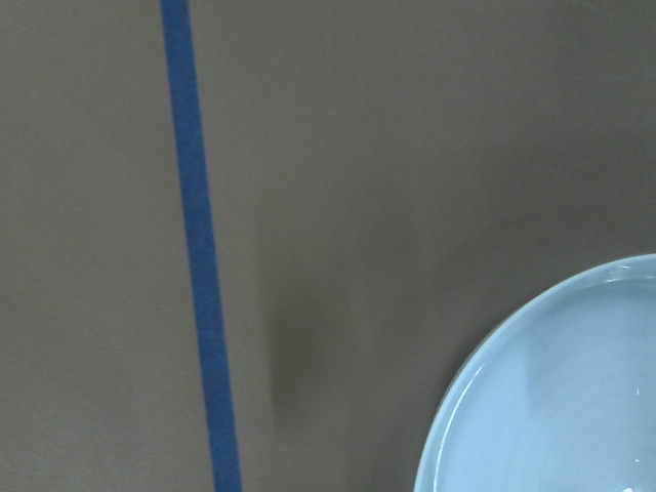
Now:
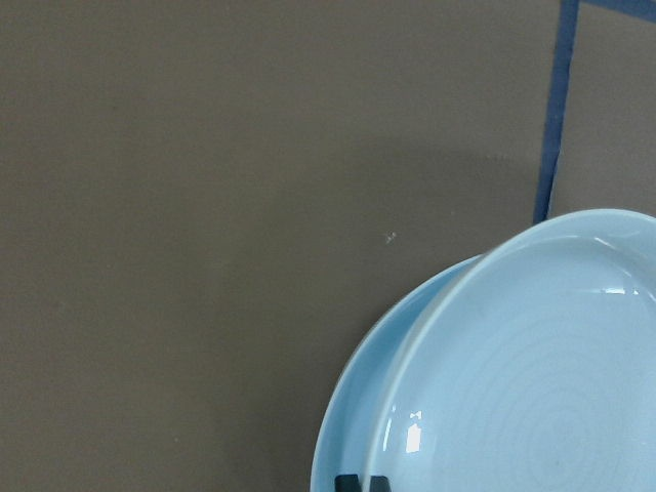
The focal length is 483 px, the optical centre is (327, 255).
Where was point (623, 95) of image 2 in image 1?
out of view
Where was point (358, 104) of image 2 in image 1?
out of view
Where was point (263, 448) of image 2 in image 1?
out of view
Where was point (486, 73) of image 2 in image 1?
out of view
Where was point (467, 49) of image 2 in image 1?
out of view
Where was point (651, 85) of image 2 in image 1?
out of view
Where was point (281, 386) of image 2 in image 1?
out of view
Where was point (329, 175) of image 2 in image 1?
out of view
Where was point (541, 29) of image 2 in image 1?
out of view
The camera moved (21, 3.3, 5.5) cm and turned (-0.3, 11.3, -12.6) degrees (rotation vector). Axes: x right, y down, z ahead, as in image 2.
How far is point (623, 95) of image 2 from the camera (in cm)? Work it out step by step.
Match in image 1: out of view, so can't triangulate
Depth by eye: about 22.6 cm
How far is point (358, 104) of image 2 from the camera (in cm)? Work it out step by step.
Match in image 1: out of view, so can't triangulate
Depth by eye: about 19.2 cm
